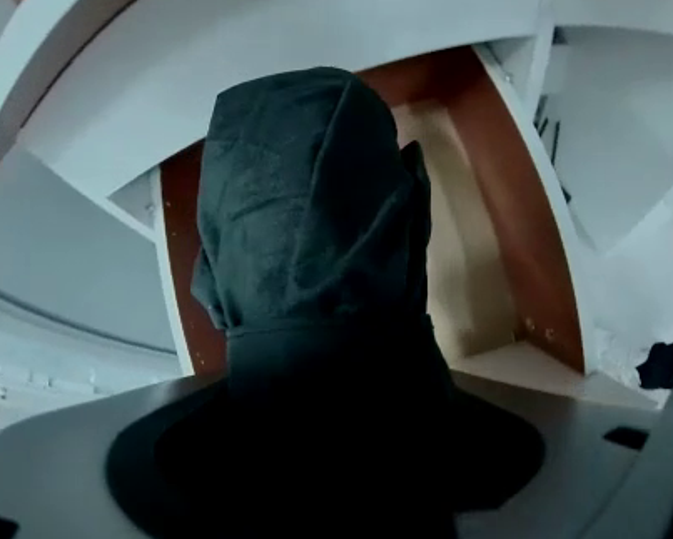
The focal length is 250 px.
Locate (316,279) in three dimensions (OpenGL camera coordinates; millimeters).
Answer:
(-7, -3, -85)

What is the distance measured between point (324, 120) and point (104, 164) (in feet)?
0.483

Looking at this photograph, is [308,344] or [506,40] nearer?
[308,344]

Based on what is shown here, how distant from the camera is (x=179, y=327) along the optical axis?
0.177 m

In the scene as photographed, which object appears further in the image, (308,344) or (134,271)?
(134,271)

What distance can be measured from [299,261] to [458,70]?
0.220 meters

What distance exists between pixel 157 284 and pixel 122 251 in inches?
4.28

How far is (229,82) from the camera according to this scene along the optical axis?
9.9 cm

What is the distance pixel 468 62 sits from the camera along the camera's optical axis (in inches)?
5.77

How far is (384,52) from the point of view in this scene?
0.320ft

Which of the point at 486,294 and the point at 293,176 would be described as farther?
the point at 486,294

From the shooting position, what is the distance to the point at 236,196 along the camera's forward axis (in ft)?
0.302

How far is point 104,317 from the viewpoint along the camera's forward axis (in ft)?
1.161

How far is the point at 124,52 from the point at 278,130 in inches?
3.44

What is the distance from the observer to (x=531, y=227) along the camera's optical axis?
0.161 metres

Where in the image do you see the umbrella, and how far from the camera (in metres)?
(309, 207), 0.087 metres

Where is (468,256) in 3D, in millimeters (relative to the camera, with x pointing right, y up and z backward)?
(130, 11, -233)

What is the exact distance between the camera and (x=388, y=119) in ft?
0.354
